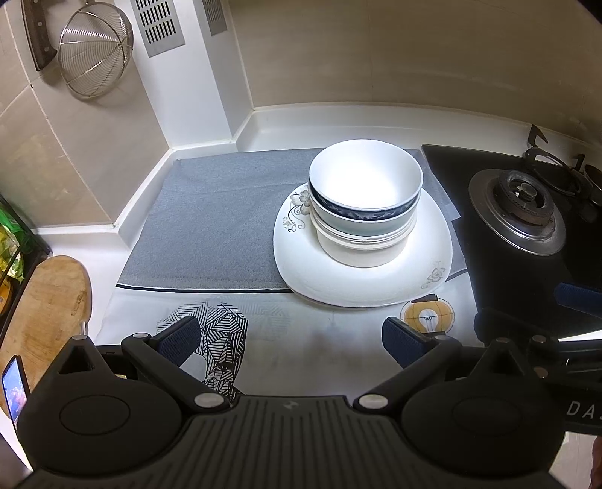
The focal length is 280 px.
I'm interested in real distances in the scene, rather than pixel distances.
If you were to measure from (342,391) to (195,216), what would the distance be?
1.135ft

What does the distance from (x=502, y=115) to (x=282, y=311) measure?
64.5 cm

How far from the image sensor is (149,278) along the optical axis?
1.220 feet

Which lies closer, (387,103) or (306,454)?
(306,454)

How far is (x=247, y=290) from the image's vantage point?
0.341 meters

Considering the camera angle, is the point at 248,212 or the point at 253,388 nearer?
the point at 253,388

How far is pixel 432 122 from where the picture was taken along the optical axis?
1.667 feet

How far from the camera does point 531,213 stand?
304 mm

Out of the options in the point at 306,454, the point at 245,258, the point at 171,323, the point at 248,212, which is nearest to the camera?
the point at 306,454

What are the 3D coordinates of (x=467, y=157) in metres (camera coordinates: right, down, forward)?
(0.341, -0.187, 0.454)

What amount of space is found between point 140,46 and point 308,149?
0.378m

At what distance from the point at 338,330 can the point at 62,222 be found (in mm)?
537

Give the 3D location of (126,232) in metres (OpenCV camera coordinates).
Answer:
(-0.279, -0.032, 0.403)

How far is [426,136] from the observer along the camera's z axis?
0.509 m

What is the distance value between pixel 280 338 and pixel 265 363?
32 mm

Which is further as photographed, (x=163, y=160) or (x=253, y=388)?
(x=163, y=160)

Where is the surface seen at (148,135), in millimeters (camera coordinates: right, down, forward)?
(-277, -218, 444)

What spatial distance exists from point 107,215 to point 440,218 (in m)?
0.480

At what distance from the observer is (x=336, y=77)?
495 mm

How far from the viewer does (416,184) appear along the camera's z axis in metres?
0.254

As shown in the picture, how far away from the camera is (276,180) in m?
0.466

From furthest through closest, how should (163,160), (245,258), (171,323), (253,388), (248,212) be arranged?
(163,160) → (248,212) → (245,258) → (171,323) → (253,388)

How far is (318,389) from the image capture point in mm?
254
